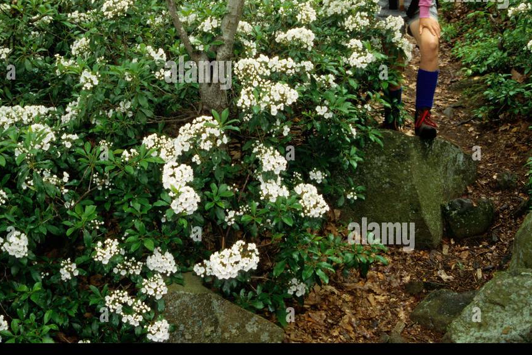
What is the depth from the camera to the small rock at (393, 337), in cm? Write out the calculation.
Edges: (378, 339), (406, 340)
Real span across the view ≈ 18.7 cm
Apparent span = √((406 − 378)² + (340 − 339)²) = 28 px
Focal length ≈ 580 px
Depth = focal length × real span ÷ apparent span = 580 × 18.7 ÷ 28 = 387.4 cm
